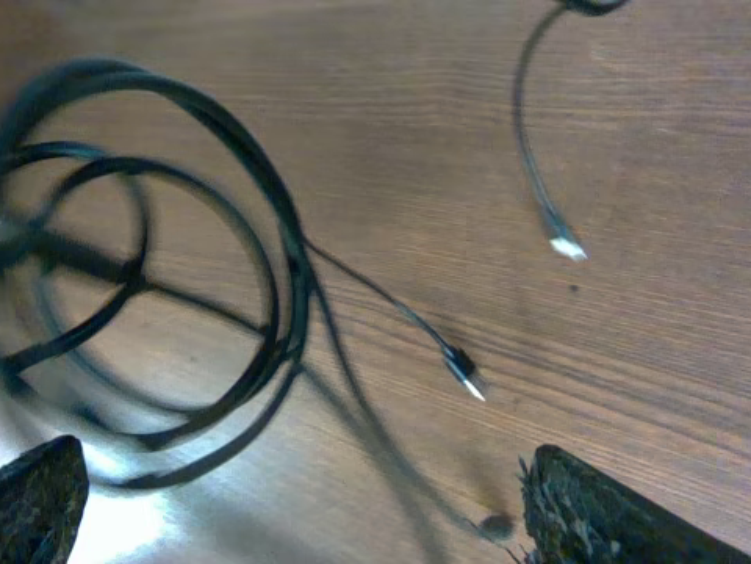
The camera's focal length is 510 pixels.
Please say if the small plug at x=460, y=362 is on the left or right of the tool. right
Need depth of the small plug at x=460, y=362 from the camera. In centimeters, please. Leave out the unit. 32.1
